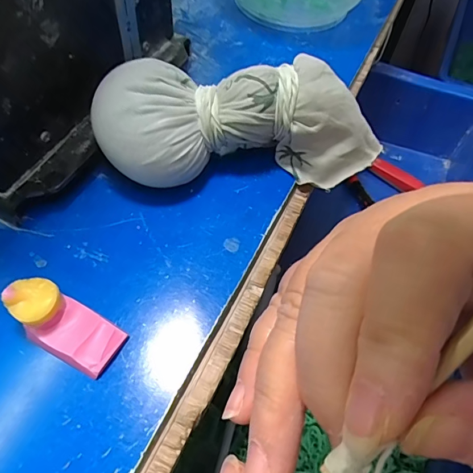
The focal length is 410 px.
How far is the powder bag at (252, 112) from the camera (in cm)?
21.2
